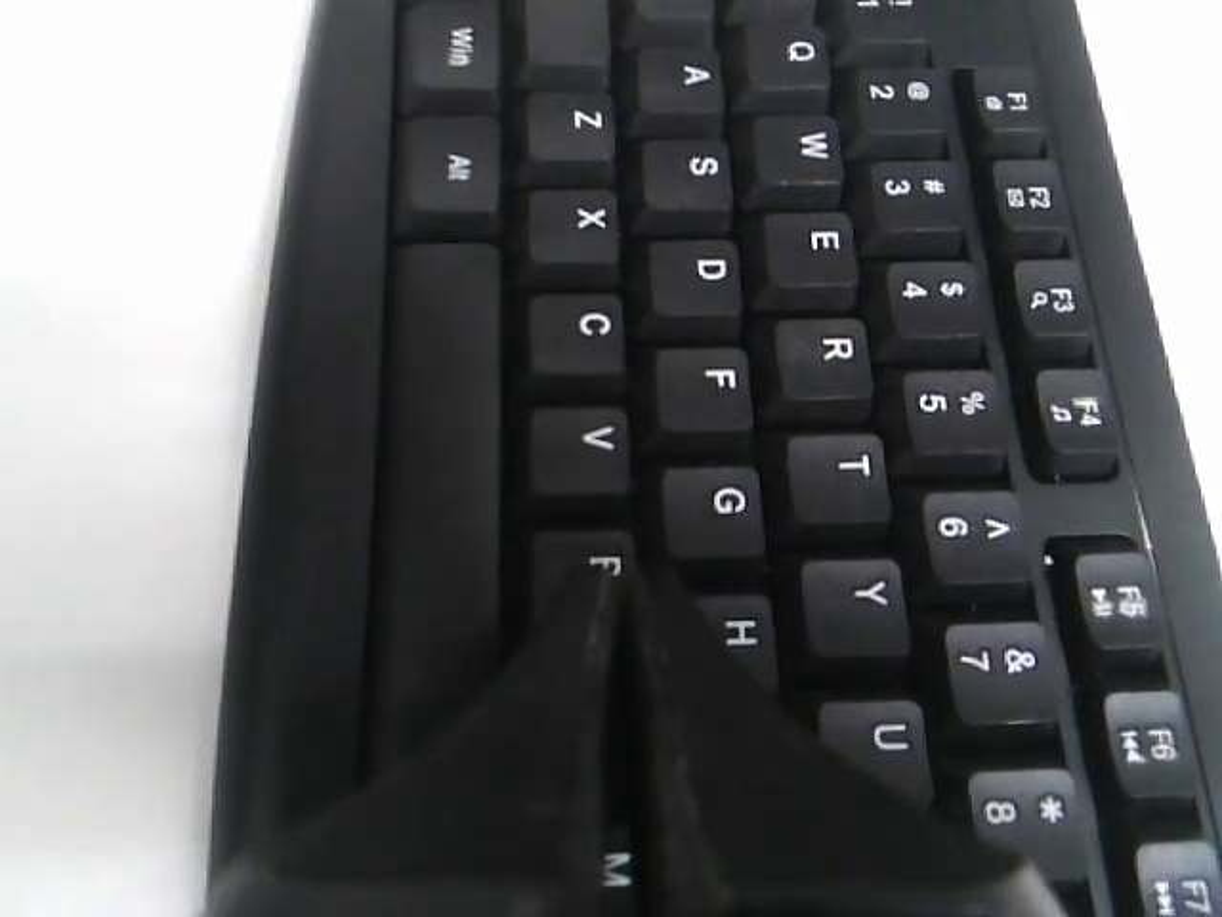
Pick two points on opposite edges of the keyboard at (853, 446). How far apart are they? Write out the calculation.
Actual size ~ 14.5 cm
Endpoints: (255, 417), (1190, 463)
Size in the image = sqrt((1190 - 255)**2 + (463 - 417)**2) = 936 px
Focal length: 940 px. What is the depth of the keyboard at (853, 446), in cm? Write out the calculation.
Distance = focal length * actual size / size in the image = 940 * 14.5 / 936 = 14.6 cm
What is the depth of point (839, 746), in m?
0.126
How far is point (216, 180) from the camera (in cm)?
17.1
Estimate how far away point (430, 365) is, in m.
0.144
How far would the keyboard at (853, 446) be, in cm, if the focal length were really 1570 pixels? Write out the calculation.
Distance = focal length * actual size / size in the image = 1570 * 14.5 / 936 = 24.3 cm
